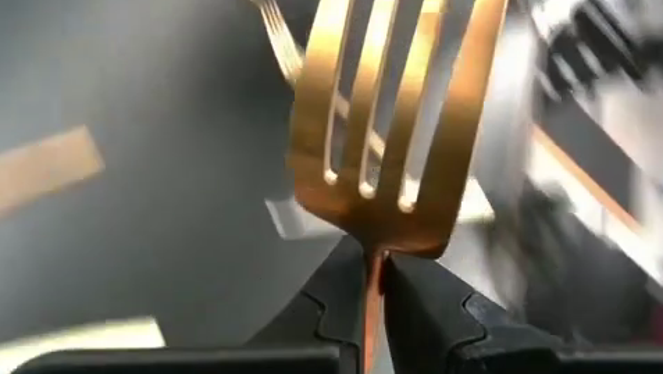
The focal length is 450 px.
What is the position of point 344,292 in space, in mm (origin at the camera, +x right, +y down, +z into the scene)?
(2, 17, 75)

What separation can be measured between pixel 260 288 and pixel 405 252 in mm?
206

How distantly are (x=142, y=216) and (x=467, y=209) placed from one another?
275mm

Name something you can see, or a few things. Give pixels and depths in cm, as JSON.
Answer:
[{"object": "gold fork", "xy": [409, 99], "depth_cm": 9.6}]

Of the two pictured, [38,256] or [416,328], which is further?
[38,256]

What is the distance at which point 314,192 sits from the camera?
93mm

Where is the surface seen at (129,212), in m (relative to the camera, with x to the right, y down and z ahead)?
(-0.114, 0.014, 0.254)

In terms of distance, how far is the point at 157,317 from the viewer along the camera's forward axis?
0.807ft

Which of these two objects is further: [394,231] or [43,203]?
[43,203]

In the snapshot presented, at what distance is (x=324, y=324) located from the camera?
0.210 feet

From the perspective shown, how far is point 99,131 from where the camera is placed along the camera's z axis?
0.258m

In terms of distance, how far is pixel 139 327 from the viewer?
9.46 inches

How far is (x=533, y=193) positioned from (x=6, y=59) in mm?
459

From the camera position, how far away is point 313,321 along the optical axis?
65mm

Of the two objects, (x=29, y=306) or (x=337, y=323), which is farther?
(x=29, y=306)

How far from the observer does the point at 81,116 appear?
0.255 metres

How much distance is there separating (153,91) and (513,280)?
0.342m

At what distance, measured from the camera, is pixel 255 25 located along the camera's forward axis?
34.1cm
